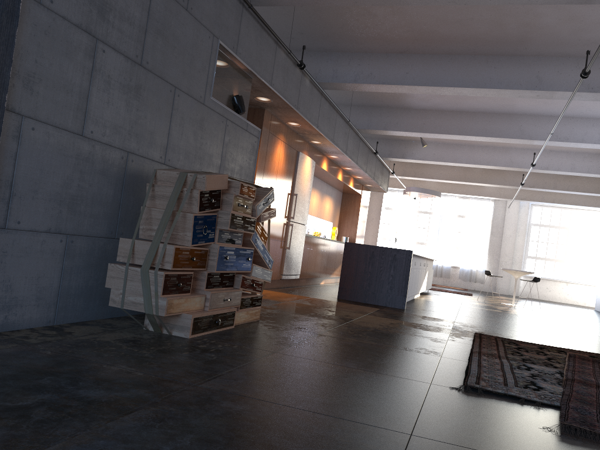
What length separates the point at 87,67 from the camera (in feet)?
11.8

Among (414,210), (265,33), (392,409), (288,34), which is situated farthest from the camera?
(414,210)

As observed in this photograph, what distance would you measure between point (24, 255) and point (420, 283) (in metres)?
9.26

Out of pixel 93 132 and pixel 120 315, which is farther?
pixel 120 315

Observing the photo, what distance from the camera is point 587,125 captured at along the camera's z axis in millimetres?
9919

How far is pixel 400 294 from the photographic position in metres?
8.41

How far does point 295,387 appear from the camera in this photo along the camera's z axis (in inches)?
112

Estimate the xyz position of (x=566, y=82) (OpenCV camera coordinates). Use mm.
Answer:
(3479, -2182, 7379)

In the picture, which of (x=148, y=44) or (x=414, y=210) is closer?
(x=148, y=44)

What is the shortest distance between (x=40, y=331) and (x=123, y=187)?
1293 millimetres

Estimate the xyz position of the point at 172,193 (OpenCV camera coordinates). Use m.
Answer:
(-1.12, -0.32, 3.89)

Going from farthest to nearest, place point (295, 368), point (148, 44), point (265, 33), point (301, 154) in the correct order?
point (301, 154) > point (265, 33) > point (148, 44) > point (295, 368)

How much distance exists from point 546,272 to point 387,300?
1462cm

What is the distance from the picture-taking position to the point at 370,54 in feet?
27.0

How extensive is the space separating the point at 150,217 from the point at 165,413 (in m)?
2.13

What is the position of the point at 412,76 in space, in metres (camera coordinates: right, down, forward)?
(1.39, -2.47, 8.01)

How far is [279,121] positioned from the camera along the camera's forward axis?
8205 mm

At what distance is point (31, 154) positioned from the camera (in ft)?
10.7

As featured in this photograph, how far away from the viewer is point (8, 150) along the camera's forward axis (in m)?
3.09

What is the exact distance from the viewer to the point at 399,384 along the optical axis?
3.23 metres

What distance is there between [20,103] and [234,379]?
210cm

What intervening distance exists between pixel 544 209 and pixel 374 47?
50.6 feet

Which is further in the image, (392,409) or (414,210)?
(414,210)
